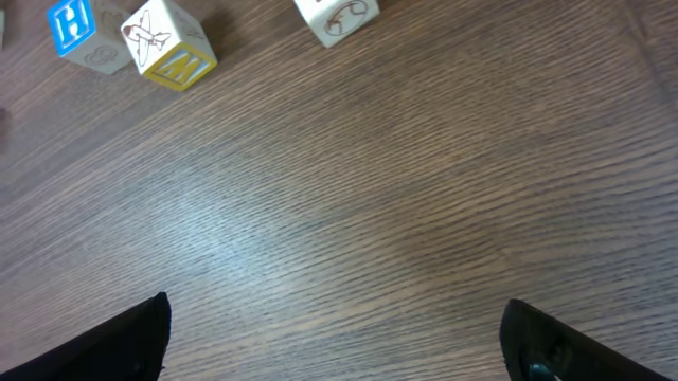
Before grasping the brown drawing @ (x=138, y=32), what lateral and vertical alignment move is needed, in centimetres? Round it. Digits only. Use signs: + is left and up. [10, 7]
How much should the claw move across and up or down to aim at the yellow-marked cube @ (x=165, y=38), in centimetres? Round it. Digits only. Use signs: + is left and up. [9, 7]
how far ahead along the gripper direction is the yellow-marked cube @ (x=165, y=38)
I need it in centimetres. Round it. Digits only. 11
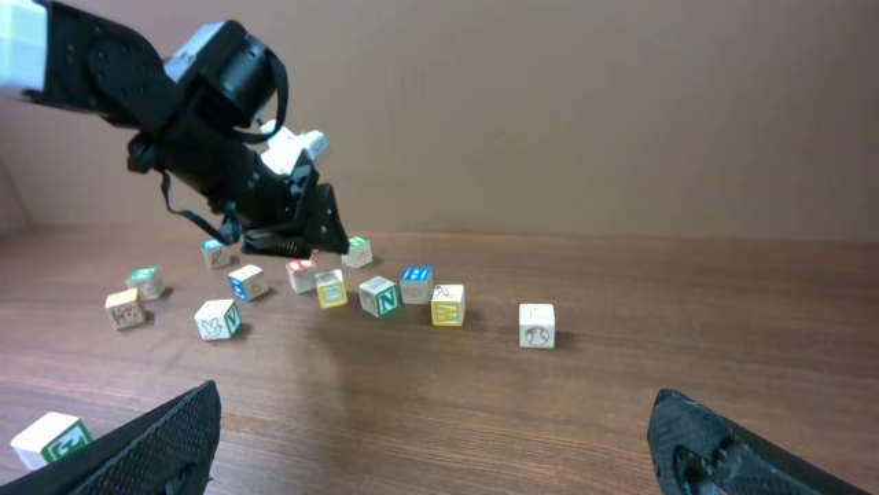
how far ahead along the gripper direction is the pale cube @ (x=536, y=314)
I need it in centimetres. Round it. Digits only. 27
